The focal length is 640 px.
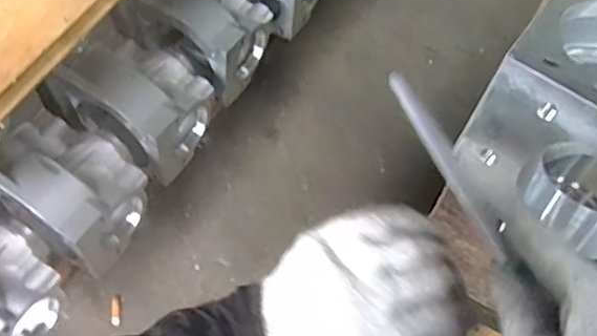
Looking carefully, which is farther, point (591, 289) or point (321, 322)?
point (321, 322)

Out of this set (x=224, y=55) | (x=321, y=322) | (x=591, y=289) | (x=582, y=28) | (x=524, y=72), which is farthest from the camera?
(x=224, y=55)

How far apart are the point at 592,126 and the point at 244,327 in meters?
0.24

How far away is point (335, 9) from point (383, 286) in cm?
107.8

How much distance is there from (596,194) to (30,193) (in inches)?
23.65

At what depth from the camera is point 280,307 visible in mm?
388

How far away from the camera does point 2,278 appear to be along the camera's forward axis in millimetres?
713

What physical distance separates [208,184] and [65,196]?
356 millimetres

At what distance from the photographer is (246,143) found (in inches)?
44.69

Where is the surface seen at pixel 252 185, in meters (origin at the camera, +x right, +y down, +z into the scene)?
(-0.080, 0.030, 1.099)

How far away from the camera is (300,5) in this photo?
104.7 centimetres

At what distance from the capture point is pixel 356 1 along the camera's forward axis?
1.37 m

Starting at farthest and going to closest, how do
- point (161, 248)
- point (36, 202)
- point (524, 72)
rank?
point (161, 248)
point (36, 202)
point (524, 72)

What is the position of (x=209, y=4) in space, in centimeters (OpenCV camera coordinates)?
(-12.7, -23.2, 90.3)

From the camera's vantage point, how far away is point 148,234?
1067 millimetres

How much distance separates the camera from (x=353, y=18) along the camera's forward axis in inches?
53.03

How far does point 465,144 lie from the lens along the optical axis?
0.46 metres

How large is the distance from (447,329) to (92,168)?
0.57 meters

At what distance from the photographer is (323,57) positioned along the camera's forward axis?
4.186ft

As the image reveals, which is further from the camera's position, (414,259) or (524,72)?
(524,72)

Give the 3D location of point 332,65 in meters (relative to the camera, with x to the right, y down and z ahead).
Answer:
(0.064, -0.200, 1.266)

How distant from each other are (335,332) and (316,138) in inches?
32.68
